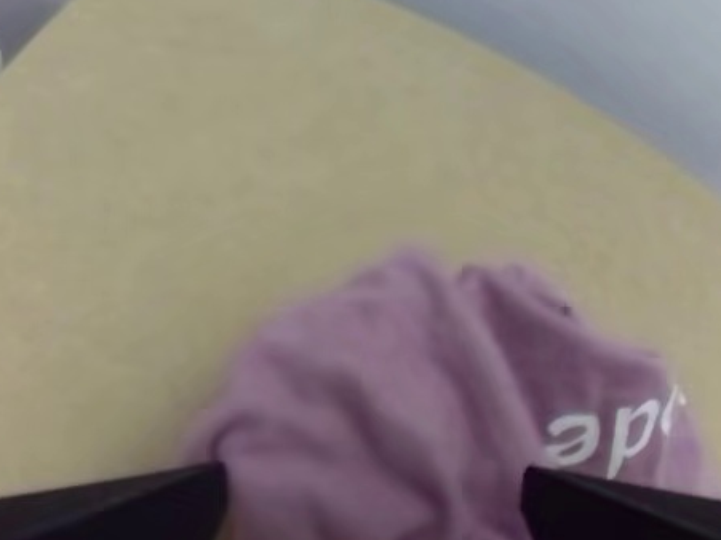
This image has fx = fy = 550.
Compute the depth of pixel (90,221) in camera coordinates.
19.6 centimetres.
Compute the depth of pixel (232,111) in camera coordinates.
24.8 centimetres.
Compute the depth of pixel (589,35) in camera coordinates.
40.2 centimetres.
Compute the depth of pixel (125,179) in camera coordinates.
21.1 centimetres.
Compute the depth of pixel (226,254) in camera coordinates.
21.0 centimetres.
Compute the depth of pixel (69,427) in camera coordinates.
15.8 centimetres.
